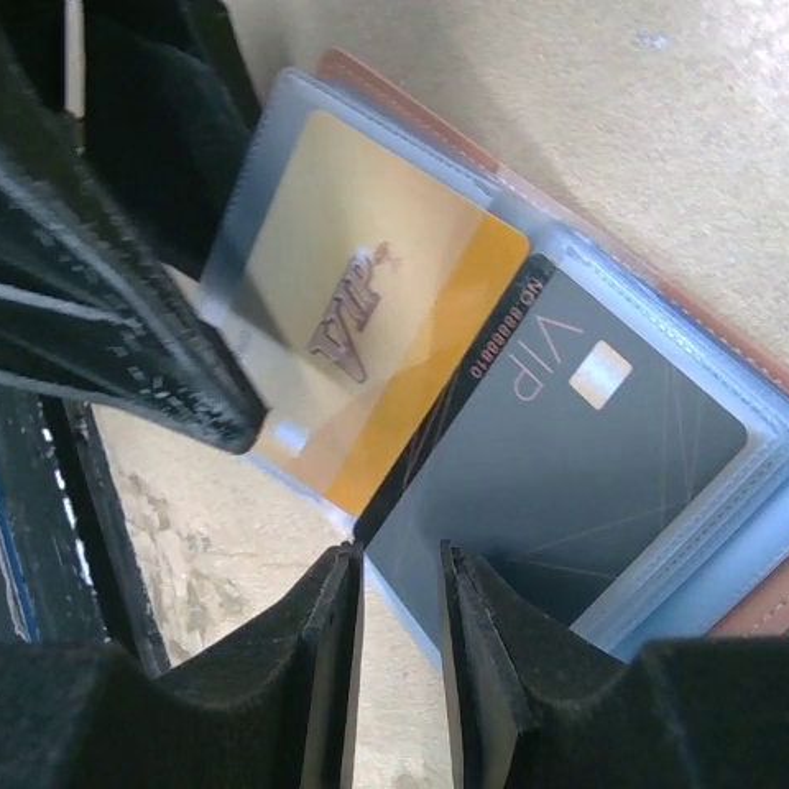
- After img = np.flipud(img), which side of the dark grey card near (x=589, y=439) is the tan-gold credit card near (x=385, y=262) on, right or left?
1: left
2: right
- 1
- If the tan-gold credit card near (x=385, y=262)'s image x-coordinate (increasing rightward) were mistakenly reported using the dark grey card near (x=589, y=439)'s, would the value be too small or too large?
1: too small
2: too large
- 2
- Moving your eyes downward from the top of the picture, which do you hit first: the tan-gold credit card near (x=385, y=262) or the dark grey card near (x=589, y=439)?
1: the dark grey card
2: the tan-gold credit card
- 2
